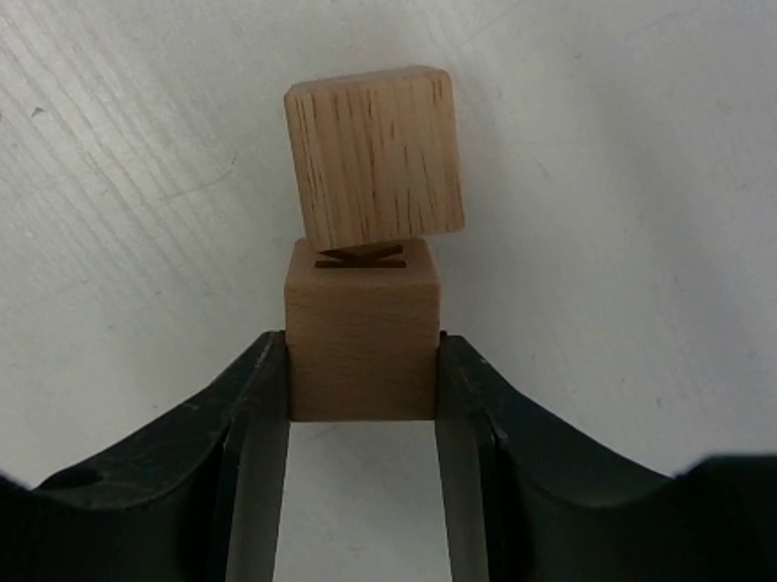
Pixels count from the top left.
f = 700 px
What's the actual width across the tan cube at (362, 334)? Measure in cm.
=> Approximately 2.9 cm.
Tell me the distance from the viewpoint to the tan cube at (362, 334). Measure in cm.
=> Looks like 13.4 cm.
